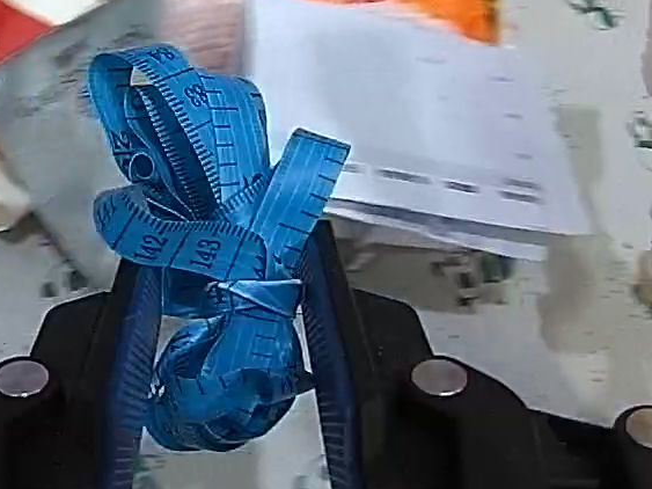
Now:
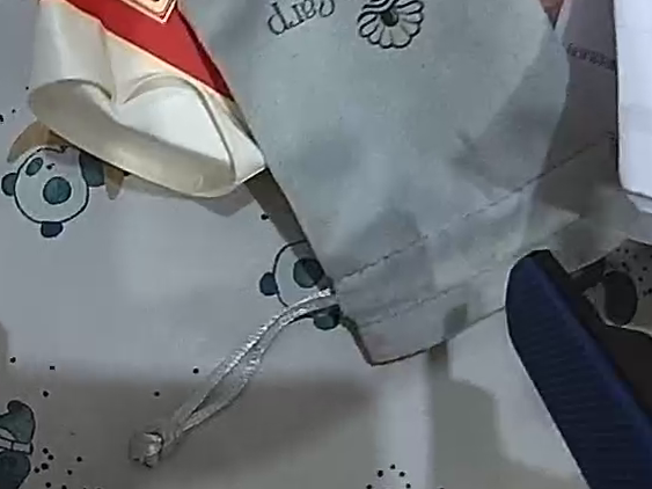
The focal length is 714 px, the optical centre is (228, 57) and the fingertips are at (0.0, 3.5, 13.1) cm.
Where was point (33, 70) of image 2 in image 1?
out of view
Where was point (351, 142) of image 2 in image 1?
[82, 186]
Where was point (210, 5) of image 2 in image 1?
out of view
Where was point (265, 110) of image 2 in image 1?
[28, 168]
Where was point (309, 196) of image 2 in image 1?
[60, 224]
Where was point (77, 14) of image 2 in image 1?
out of view
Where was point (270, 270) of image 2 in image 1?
[49, 280]
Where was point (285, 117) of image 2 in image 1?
[41, 172]
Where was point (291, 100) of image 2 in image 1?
[43, 159]
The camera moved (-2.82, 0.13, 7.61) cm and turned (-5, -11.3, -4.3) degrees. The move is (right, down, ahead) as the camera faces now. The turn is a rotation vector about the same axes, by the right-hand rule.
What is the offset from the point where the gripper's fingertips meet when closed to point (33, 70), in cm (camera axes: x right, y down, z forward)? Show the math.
In image 1: out of view, so can't triangulate
Depth ~ 14.5 cm
Right of the camera = (x - centre x) * depth / focal length = (33 - 228) * 14.5 / 714 = -4.0 cm
Down from the camera = (y - centre y) * depth / focal length = (70 - 57) * 14.5 / 714 = 0.3 cm
Offset = (right, down, depth) - fingertips = (-4.0, 0.3, 14.5) - (0.0, 3.5, 13.1) = (-4.0, -3.2, 1.4) cm
If I closed now, would that point be between the fingertips? no
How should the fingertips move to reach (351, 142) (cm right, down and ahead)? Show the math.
In image 1: (82, 186)
Lens distortion: small
With the camera's turn undone = (82, 186) rotated by (5, 11.3, 4.3) degrees = (219, 115)
Disparity in x = 219 - 351 = -132 px
Pixels from centre = 219 - 228 = -9 px
Depth = (focal length * move right - pixels from centre * move ahead) / disparity = (714 * (-2.82) - (-9) * 7.61) / (-132) = (-2013.48 - (-68.49)) / (-132) = -1944.99 / (-132) = 14.7 cm
Right of the camera = (x - centre x) * depth / focal length = (351 - 228) * 14.7 / 714 = 2.5 cm
Down from the camera = (y - centre y) * depth / focal length = (142 - 57) * 14.7 / 714 = 1.8 cm
Offset = (right, down, depth) - fingertips = (2.5, 1.8, 14.7) - (0.0, 3.5, 13.1) = (2.5, -1.7, 1.6) cm
If I closed now, would that point be between the fingertips? no
